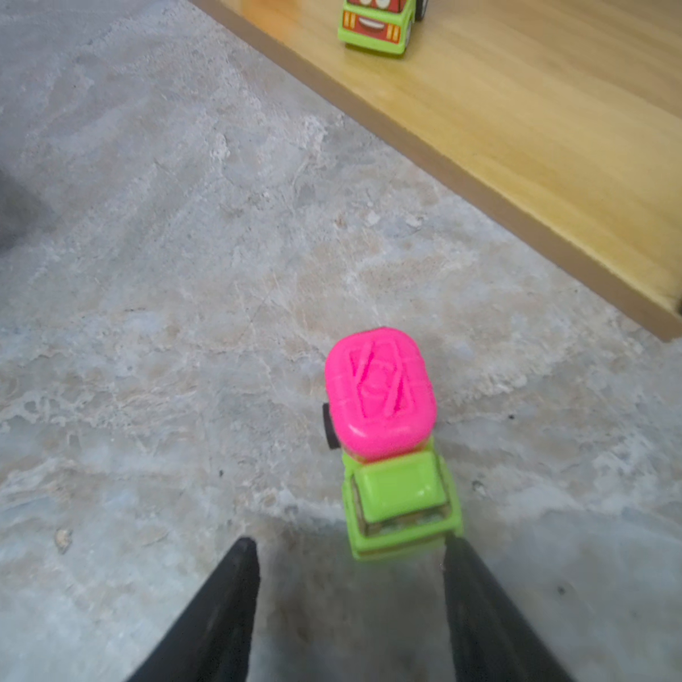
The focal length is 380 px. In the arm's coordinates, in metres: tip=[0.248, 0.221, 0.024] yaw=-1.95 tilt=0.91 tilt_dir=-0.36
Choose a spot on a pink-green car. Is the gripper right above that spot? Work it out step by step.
Pink-green car: at (388, 449)
Going straight down, the gripper lands at: (346, 555)
Gap right in the image ~ 0.010 m
Gap up in the image ~ 0.021 m
Image right, in the arm's axes = (cos(yaw), sin(yaw)) = (cos(-1.95), sin(-1.95)) = (-0.370, -0.929)
Image up, in the arm's axes = (-sin(yaw), cos(yaw)) = (0.929, -0.370)
Move = gap right * image right + gap up * image up = 0.010 * (-0.370, -0.929) + 0.021 * (0.929, -0.370) = (0.016, -0.017) m
New position = tip + move = (0.248, 0.221) + (0.016, -0.017) = (0.264, 0.204) m
Distance to move = sqrt(0.016**2 + (-0.017)**2) = 0.023 m
Lined up (within 0.02 m)? 0.023 >= 0.02, so no
